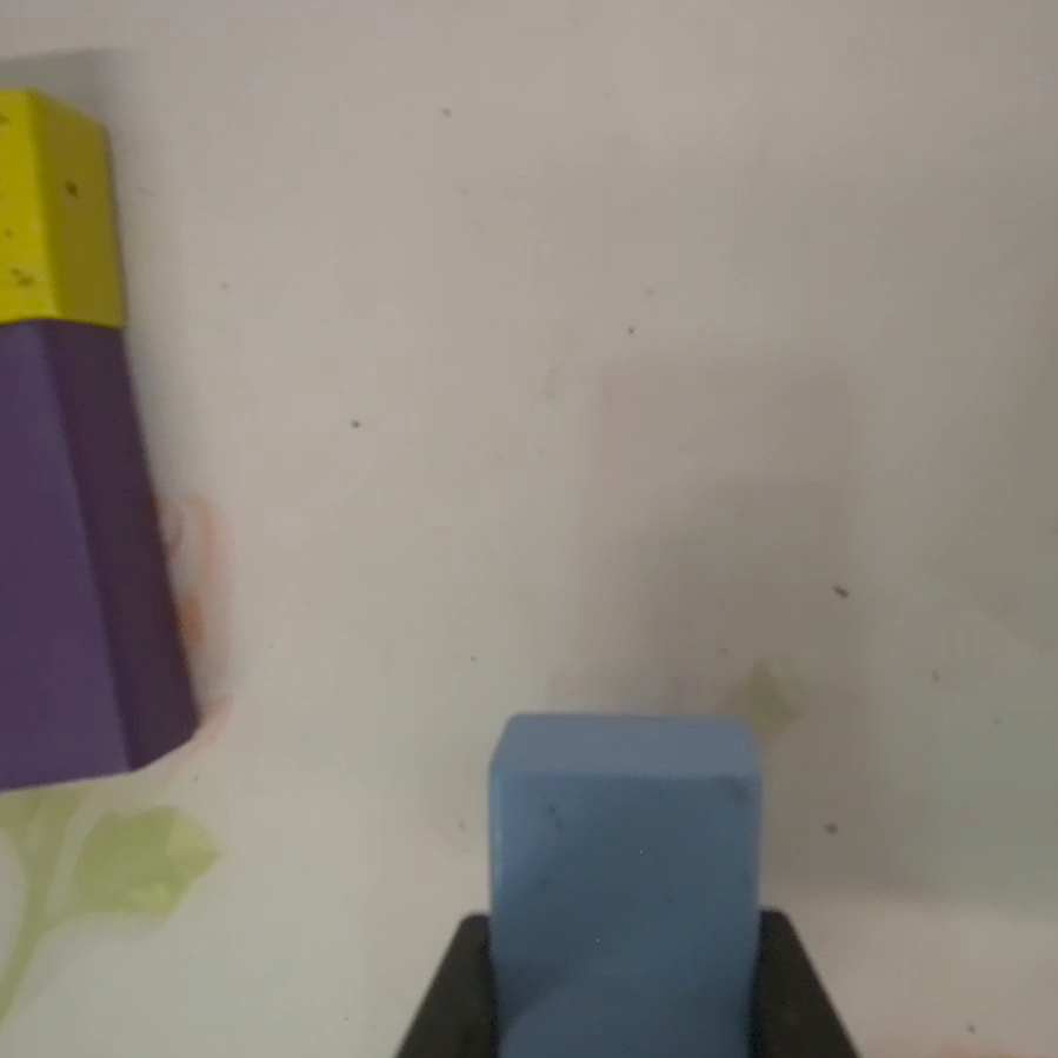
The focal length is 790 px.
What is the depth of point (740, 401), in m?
0.115
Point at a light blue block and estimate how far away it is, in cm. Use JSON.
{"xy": [620, 796], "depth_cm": 8.8}
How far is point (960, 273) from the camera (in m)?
0.110
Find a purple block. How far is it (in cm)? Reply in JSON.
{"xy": [8, 408], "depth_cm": 11.1}
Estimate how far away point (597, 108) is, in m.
0.113
